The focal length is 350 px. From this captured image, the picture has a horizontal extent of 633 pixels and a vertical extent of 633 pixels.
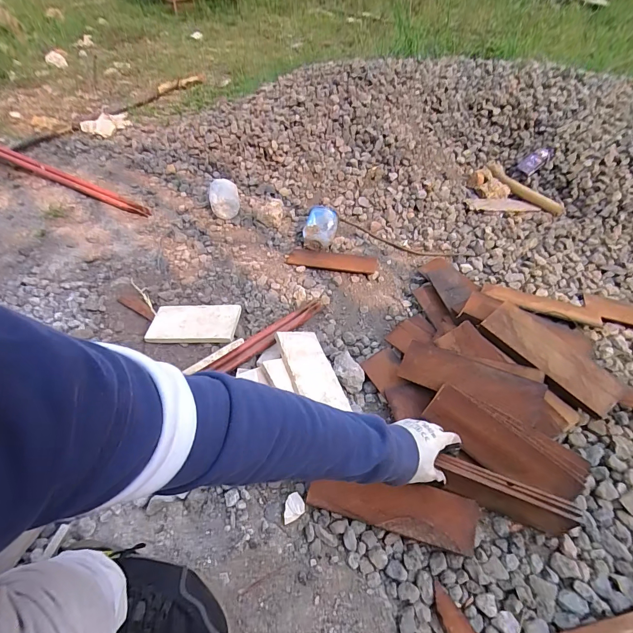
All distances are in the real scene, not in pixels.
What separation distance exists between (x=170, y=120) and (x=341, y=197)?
1.13 m

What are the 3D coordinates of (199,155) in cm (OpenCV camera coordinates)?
(-43.7, -60.1, 132.3)

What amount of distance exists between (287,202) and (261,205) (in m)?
0.09

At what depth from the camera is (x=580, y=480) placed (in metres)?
0.53

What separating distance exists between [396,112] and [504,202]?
0.49 m

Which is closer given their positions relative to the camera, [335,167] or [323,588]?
[323,588]

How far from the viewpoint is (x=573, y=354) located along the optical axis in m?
0.64

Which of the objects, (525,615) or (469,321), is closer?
(525,615)

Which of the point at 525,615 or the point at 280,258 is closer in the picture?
the point at 525,615

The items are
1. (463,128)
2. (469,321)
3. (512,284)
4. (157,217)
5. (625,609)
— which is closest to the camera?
(625,609)

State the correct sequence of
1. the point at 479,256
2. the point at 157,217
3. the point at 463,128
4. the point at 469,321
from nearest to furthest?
the point at 469,321 → the point at 479,256 → the point at 157,217 → the point at 463,128

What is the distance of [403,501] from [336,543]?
0.400ft

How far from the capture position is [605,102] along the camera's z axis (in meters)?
1.25

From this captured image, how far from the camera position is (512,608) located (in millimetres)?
486

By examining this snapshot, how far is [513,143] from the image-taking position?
1.26 metres

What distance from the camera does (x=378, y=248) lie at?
3.337 ft

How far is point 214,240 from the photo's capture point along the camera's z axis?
1.05 m

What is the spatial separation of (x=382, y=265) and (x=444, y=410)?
46.8 cm

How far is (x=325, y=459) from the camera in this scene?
0.37m

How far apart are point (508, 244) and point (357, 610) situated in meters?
0.90

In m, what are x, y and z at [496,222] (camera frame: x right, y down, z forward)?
(0.522, -0.274, 1.023)

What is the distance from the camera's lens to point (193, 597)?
47.4 centimetres

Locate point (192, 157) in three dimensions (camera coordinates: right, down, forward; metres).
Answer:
(-0.467, -0.598, 1.336)
